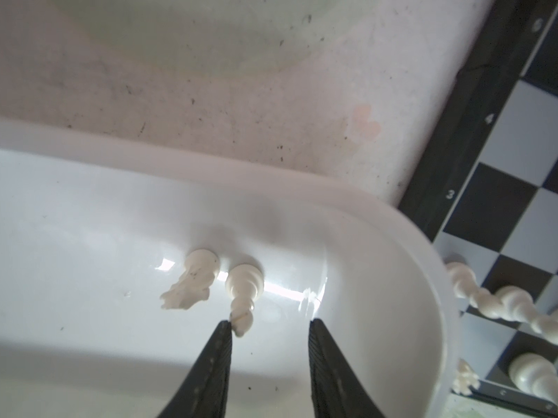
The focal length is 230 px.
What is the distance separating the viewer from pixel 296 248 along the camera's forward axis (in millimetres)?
122

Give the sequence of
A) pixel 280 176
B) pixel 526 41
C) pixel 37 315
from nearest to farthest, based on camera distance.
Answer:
pixel 280 176 < pixel 526 41 < pixel 37 315

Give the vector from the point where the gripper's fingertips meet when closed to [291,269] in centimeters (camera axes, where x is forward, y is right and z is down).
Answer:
(3.0, 1.0, -1.8)

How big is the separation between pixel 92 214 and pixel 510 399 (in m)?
0.244

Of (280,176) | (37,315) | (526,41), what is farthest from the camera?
(37,315)

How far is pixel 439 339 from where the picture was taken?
65 millimetres

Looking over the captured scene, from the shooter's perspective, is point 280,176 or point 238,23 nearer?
point 280,176

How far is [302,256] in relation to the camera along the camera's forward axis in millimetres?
123

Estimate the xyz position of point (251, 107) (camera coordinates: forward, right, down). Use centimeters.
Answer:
(10.7, -1.3, -4.4)

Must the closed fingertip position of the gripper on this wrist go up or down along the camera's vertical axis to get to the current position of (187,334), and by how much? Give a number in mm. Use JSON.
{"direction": "down", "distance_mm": 18}

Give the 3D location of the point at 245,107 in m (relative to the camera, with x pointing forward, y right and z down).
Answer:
(0.107, -0.016, -0.044)

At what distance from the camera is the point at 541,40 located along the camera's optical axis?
9.2 cm

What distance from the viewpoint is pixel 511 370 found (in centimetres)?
13.2

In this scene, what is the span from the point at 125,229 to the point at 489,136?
0.169m

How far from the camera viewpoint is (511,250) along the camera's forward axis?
11.5cm

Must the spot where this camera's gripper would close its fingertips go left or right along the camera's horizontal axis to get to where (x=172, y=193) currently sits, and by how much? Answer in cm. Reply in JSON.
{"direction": "left", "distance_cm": 4.8}

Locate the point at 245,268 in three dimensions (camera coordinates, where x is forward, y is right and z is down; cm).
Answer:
(12.1, -1.8, 2.8)

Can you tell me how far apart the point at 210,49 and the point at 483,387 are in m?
0.215

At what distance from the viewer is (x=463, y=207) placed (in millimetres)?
108

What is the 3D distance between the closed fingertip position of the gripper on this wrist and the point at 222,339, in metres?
0.022

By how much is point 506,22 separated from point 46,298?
0.794 feet

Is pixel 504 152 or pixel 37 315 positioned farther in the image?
pixel 37 315

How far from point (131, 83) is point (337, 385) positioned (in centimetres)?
13.2

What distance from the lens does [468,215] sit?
0.109 metres

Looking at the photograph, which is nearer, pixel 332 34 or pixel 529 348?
pixel 332 34

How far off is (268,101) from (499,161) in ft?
0.339

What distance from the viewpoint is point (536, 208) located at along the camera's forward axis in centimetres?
11.0
